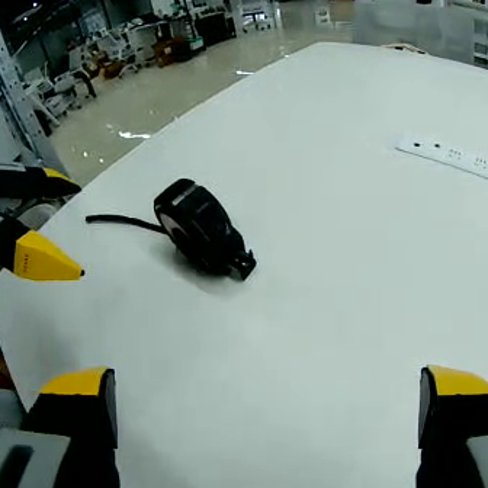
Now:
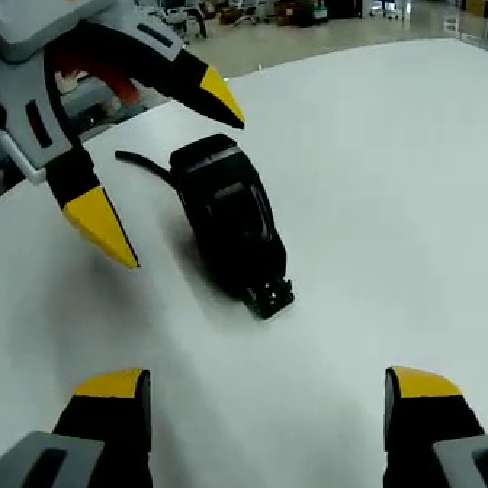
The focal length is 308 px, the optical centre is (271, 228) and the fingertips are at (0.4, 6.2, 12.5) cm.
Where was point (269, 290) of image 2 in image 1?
[240, 262]
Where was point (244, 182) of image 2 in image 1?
[209, 201]
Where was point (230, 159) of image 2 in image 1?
[195, 191]
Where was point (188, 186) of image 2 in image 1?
[176, 214]
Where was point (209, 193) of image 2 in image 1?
[192, 213]
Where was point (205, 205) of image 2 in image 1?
[191, 221]
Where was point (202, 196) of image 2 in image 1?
[188, 216]
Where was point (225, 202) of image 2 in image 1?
[202, 214]
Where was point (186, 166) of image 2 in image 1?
[170, 202]
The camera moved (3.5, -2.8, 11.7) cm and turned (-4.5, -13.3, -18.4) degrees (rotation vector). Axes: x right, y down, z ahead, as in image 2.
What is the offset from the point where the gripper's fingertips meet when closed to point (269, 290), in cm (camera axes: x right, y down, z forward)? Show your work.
Match in image 1: (240, 262)
Lens distortion: small
Without the rotation = (240, 262) rotated by (4.5, 13.3, 18.4) degrees = (305, 238)
Shift in y = 238 − 290 = -52 px
Pixels from centre = 238 − 228 = 10 px
Depth = (focal length × move down − pixels from centre × move ahead) / shift = (308 × (-2.8) − 10 × 11.7) / (-52) = (-862.4 − 117) / (-52) = -979.4 / (-52) = 18.8 cm
Right of the camera = (x − centre x) × depth / focal length = (269 − 271) × 18.8 / 308 = -0.1 cm
Down from the camera = (y − centre y) × depth / focal length = (290 − 228) × 18.8 / 308 = 3.8 cm
From the fingertips = (right, down, depth) − fingertips = (-0.1, 3.8, 18.8) − (0.4, 6.2, 12.5) = (-0.5, -2.4, 6.3) cm
Between the fingers? no
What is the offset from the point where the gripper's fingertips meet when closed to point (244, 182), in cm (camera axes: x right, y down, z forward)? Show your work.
Match in image 1: (209, 201)
Lens distortion: small
Without the rotation = (209, 201) rotated by (4.5, 13.3, 18.4) degrees = (295, 171)
Shift in x = 295 − 244 = 51 px
Pixels from centre = 295 − 271 = 24 px
Depth = (focal length × move right − pixels from centre × move ahead) / shift = (308 × 3.5 − 24 × 11.7) / 51 = (1078 − 280.8) / 51 = 797.2 / 51 = 15.6 cm
Right of the camera = (x − centre x) × depth / focal length = (244 − 271) × 15.6 / 308 = -1.4 cm
Down from the camera = (y − centre y) × depth / focal length = (182 − 228) × 15.6 / 308 = -2.3 cm
From the fingertips = (right, down, depth) − fingertips = (-1.4, -2.3, 15.6) − (0.4, 6.2, 12.5) = (-1.8, -8.5, 3.1) cm
Between the fingers? no
